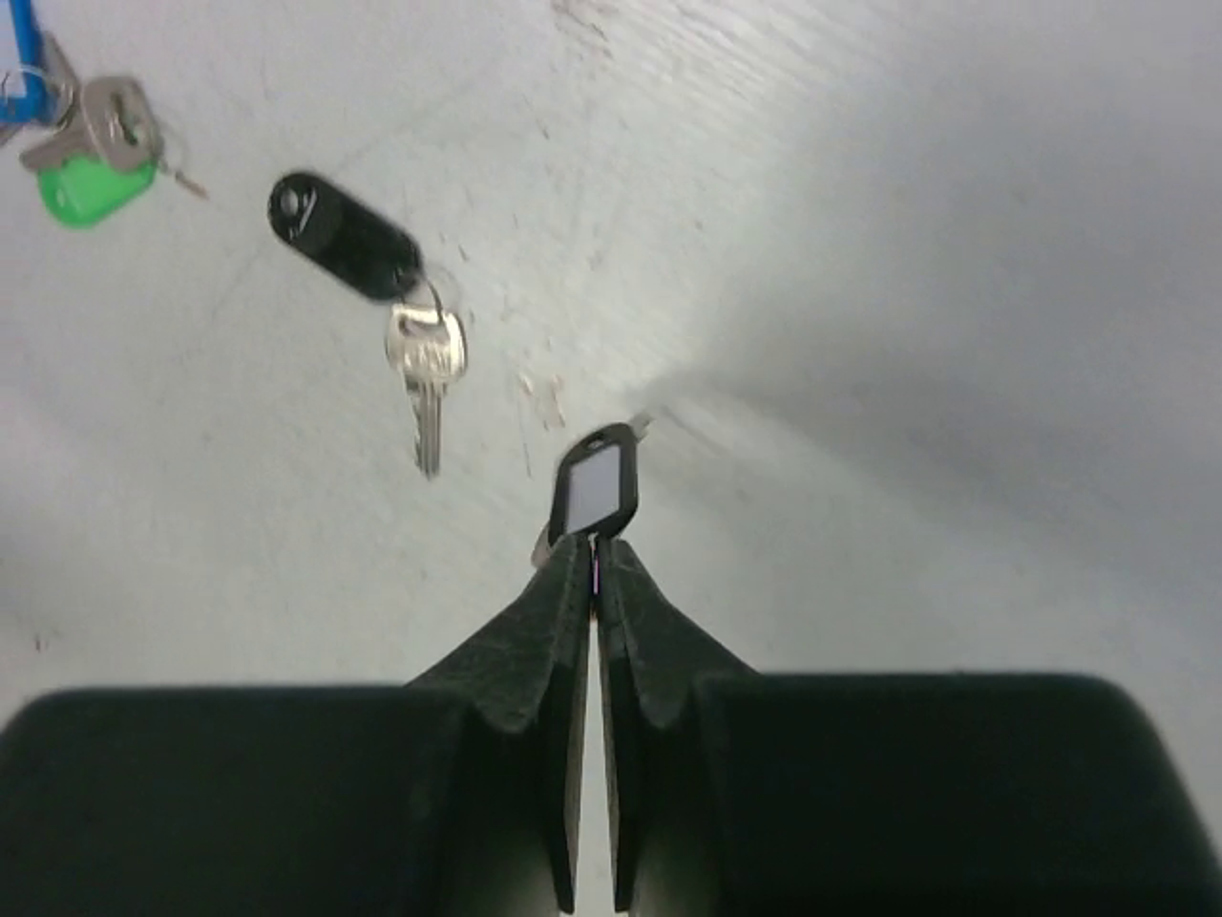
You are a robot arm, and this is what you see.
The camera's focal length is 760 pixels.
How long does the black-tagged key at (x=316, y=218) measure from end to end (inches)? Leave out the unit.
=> 1.9
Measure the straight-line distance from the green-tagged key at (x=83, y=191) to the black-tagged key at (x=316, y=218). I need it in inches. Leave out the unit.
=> 3.4
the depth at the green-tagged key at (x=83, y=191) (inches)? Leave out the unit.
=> 9.2
